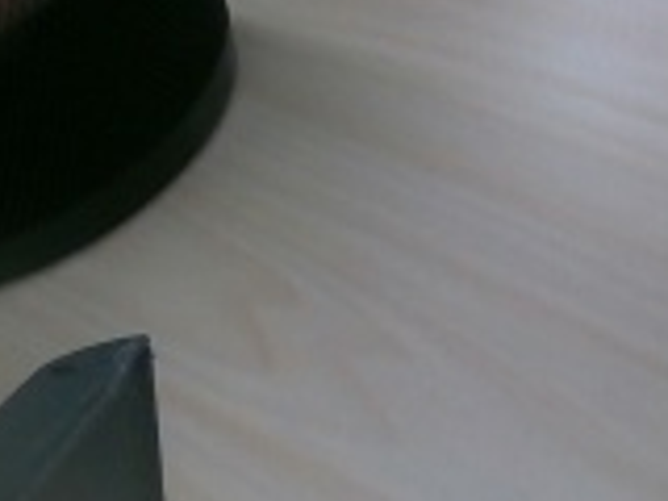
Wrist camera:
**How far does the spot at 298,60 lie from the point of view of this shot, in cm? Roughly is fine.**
Around 34cm.

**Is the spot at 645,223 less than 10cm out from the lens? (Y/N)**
N

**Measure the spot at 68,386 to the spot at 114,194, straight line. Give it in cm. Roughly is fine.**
Straight line: 21cm.

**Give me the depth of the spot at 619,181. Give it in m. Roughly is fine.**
Around 0.26m.

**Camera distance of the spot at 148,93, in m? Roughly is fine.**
The spot at 148,93 sits about 0.30m away.

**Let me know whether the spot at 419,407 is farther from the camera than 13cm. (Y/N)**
Y

